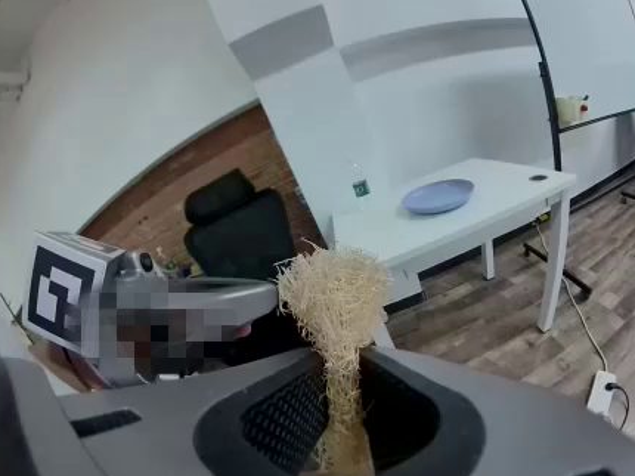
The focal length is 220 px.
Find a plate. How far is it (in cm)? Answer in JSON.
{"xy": [439, 197], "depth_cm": 77.6}
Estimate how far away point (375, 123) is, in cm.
108.2
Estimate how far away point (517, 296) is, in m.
1.151
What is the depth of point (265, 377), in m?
0.069
